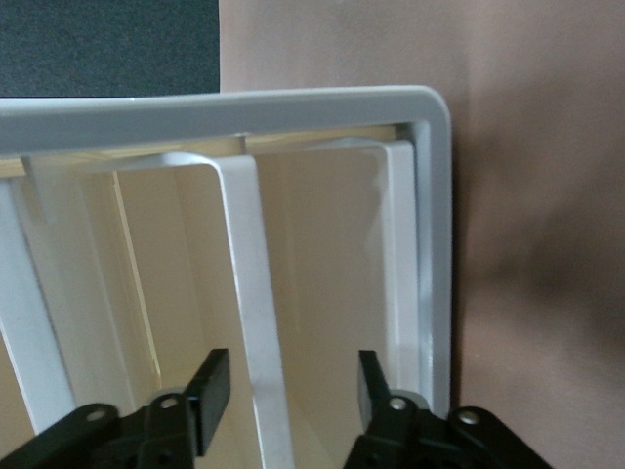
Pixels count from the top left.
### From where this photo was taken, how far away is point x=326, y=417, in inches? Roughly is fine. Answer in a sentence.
Along the camera's viewing axis, point x=326, y=417 is 12 in out.

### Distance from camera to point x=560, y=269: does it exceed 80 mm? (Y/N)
Y

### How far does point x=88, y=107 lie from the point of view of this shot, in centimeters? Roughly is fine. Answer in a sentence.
In camera coordinates, point x=88, y=107 has a depth of 10 cm.

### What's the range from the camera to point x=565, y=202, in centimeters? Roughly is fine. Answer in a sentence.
Seen from the camera, point x=565, y=202 lies at a depth of 12 cm.

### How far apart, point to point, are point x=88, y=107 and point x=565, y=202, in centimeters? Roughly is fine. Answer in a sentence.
The Euclidean distance from point x=88, y=107 to point x=565, y=202 measures 14 cm.

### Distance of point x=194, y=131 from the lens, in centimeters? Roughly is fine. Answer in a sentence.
Point x=194, y=131 sits 11 cm from the camera.

